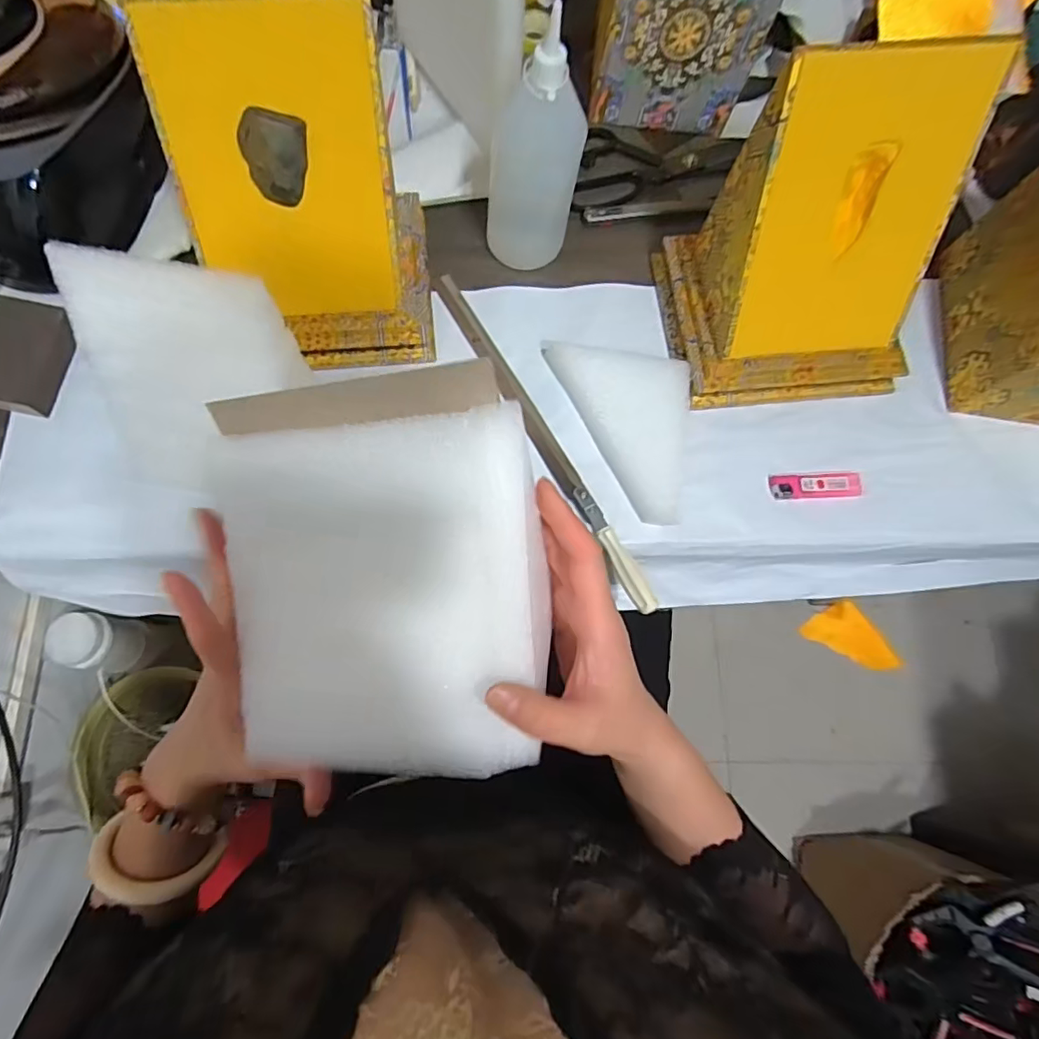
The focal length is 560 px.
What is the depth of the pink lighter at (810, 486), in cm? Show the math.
Edge pixels: (768, 488), (862, 485)
Physical size across the line of sight ≈ 8.3 cm
Apparent size = sqrt((862 - 768)^2 + (488 - 485)^2) = 94 px
Depth = focal length * physical size / apparent size = 560 * 8.3 / 94 = 49.4 cm
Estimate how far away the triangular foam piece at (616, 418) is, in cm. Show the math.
Edge pixels: (644, 354), (644, 522)
Physical size across the line of sight ≈ 15.0 cm
Apparent size = 522 - 354 = 168 px
Depth = focal length * physical size / apparent size = 560 * 15.0 / 168 = 50.0 cm
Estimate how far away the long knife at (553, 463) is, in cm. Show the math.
Edge pixels: (438, 278), (651, 612)
Physical size across the line of sight ≈ 35.7 cm
Apparent size = sqrt((651 - 438)^2 + (612 - 278)^2) = 396 px
Depth = focal length * physical size / apparent size = 560 * 35.7 / 396 = 50.5 cm
